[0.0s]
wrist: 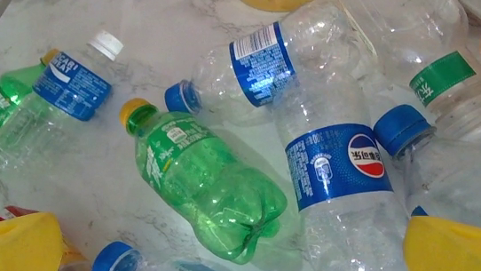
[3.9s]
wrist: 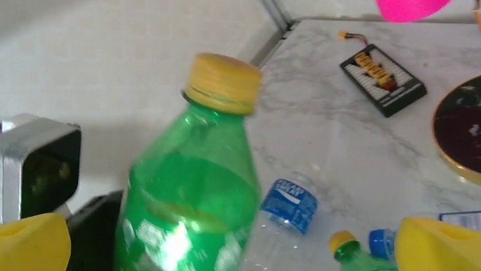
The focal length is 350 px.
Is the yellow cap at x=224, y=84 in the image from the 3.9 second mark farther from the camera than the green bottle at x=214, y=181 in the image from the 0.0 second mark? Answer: Nope
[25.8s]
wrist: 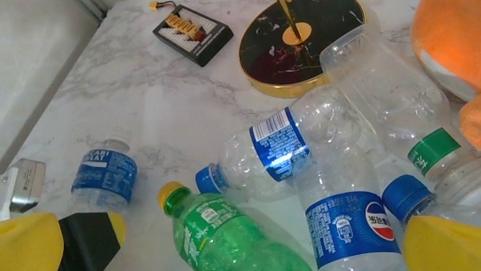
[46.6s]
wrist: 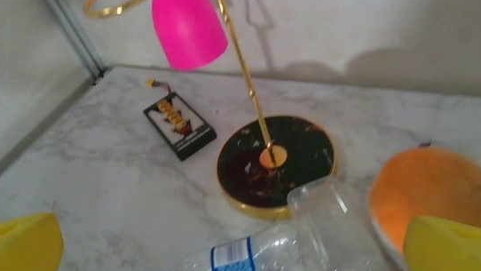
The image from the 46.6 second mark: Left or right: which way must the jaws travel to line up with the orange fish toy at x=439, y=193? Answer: Right
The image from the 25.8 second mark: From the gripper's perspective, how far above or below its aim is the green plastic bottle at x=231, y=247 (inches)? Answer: Down: 5 inches
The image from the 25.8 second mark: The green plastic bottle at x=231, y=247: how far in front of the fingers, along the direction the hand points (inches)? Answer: 5 inches
